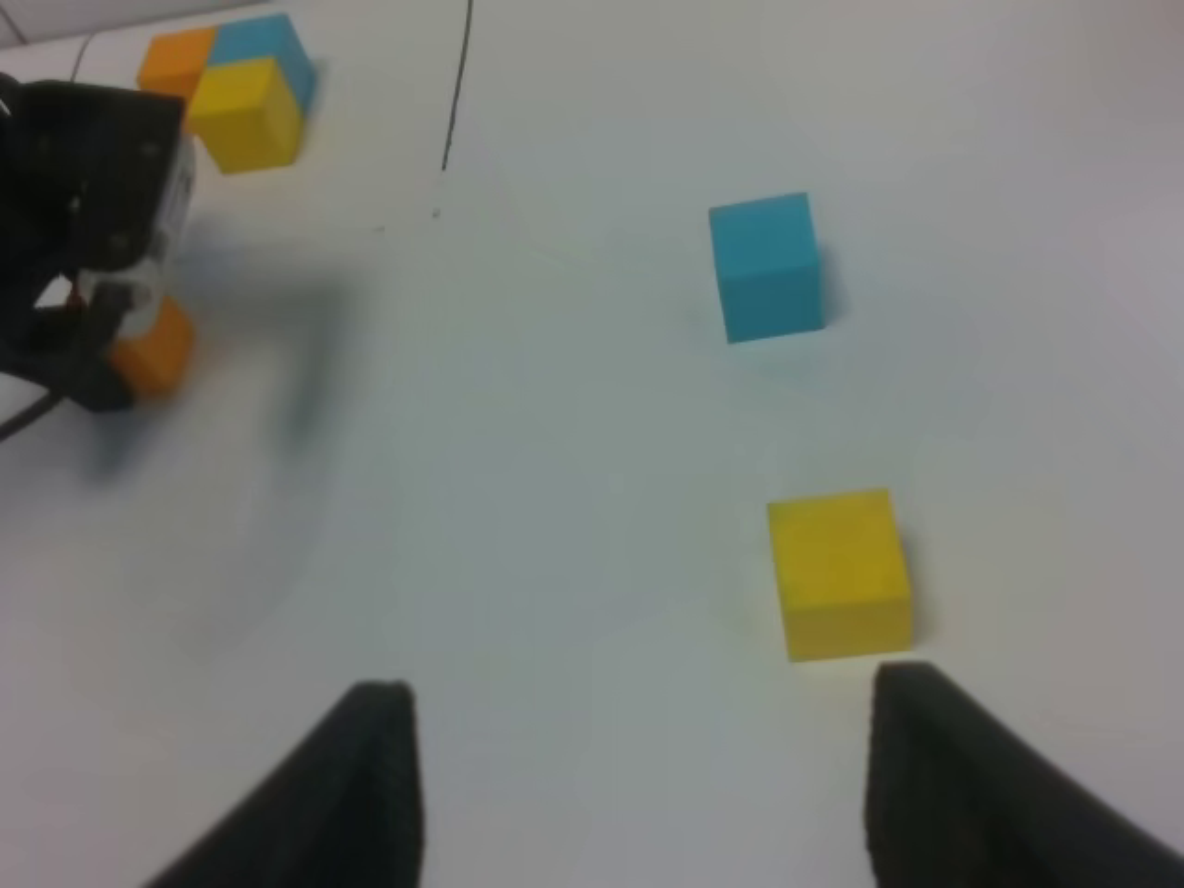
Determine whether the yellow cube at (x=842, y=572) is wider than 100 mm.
no

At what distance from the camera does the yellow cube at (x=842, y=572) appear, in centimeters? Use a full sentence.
Along the camera's viewing axis, the yellow cube at (x=842, y=572) is 35.4 cm out.

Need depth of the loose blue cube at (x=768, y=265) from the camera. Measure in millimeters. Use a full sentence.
Relative to the camera, the loose blue cube at (x=768, y=265) sits at a depth of 431 mm.

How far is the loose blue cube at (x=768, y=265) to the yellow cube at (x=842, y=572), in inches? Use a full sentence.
The actual distance between the loose blue cube at (x=768, y=265) and the yellow cube at (x=842, y=572) is close to 5.3 in.

